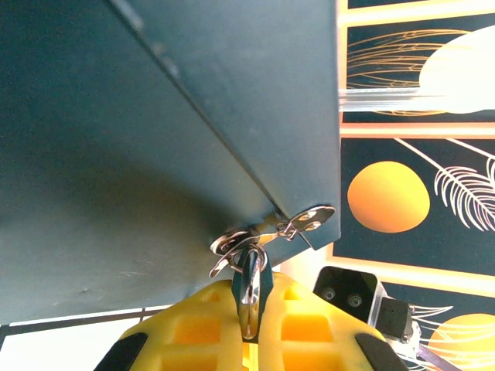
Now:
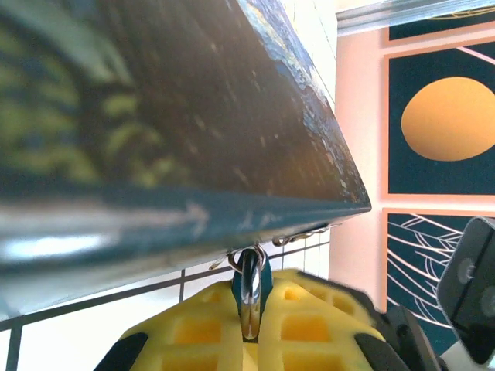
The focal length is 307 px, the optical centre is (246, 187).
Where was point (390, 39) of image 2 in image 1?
[343, 121]
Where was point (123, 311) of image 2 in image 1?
[95, 335]
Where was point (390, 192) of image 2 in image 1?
[334, 255]
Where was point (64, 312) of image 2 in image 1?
[50, 328]
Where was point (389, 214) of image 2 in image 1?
hidden
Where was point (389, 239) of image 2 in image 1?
hidden
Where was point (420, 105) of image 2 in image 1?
[363, 181]
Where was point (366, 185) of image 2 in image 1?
hidden
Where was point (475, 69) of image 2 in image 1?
[407, 157]
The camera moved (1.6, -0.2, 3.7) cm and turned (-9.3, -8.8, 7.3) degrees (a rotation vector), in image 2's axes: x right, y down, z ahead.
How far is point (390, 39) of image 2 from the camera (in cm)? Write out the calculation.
Match in image 1: (343, 121)
Lens distortion: small
With the camera's turn undone = (343, 121) rotated by (9.3, 8.8, -7.3) degrees = (391, 44)
Shift in y = 44 - 39 = 5 px, too small to triangulate
Depth ≈ 68.9 cm
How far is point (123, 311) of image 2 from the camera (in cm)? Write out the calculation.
Match in image 1: (95, 335)
Lens distortion: small
With the camera's turn undone = (95, 335) rotated by (9.3, 8.8, -7.3) degrees = (171, 284)
Shift in x = 171 - 123 = 48 px
Pixels from centre = 171 - 246 = -75 px
Depth = (focal length × move right - pixels from centre × move ahead) / shift = (307 × 1.6 - (-75) × 3.7) / 48 = (491.2 - (-277.5)) / 48 = 768.7 / 48 = 16.0 cm
